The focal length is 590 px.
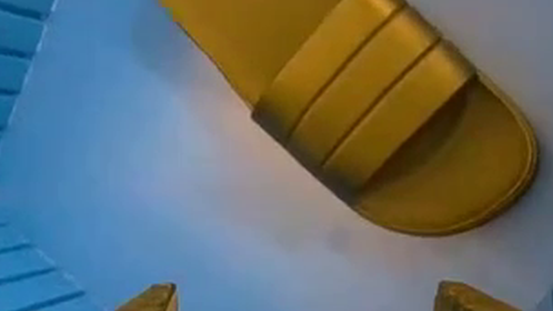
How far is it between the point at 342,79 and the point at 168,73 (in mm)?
144

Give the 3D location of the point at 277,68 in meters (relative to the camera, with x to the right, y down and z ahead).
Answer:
(0.000, -0.049, 0.339)

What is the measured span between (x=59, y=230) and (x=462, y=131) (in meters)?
0.299

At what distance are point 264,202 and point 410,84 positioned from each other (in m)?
0.124

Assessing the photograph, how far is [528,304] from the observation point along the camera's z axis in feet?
1.031

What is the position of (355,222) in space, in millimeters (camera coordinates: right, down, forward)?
(47, 41, 352)

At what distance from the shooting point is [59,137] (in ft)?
1.442

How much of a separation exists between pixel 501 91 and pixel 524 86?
17 mm

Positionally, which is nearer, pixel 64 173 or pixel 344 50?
pixel 344 50

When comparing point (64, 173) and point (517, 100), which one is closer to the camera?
point (517, 100)

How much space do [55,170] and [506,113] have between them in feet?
1.035

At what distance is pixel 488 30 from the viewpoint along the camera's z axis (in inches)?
12.73

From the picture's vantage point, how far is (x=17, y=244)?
0.438 metres

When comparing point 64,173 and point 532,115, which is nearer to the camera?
point 532,115

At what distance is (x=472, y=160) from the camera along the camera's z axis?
0.313 m

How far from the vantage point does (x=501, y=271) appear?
0.320 meters

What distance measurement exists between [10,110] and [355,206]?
286mm

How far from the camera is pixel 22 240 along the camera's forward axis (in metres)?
0.446

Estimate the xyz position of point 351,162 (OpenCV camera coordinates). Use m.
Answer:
(0.040, 0.004, 0.315)

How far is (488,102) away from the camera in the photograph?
31.2 centimetres

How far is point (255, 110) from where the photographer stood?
0.323m
